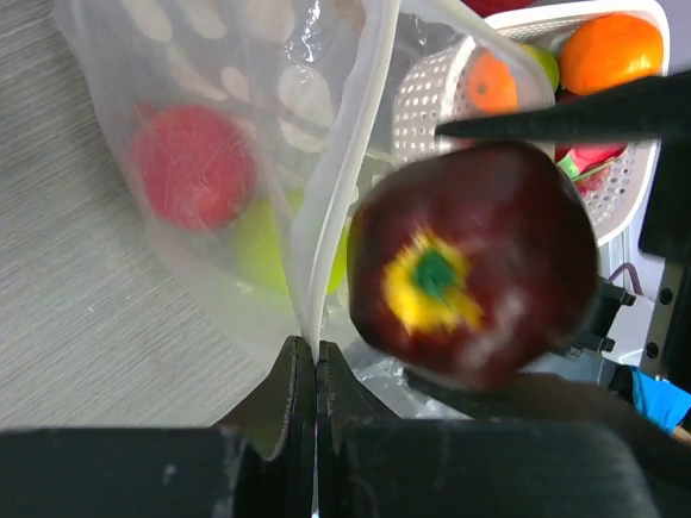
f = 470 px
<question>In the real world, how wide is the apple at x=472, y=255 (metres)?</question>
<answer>Roughly 0.069 m.</answer>
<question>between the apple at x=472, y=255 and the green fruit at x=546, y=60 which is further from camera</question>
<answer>The green fruit, by depth.</answer>
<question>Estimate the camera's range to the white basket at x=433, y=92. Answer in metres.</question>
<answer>I'd estimate 0.345 m.</answer>
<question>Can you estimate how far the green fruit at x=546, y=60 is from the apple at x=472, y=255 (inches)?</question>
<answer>approx 15.7 in</answer>
